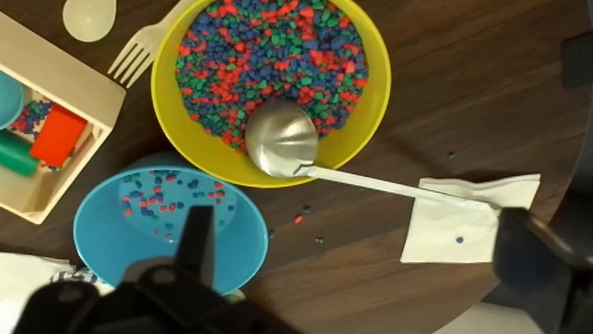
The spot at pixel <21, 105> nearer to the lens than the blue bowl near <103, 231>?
Yes.
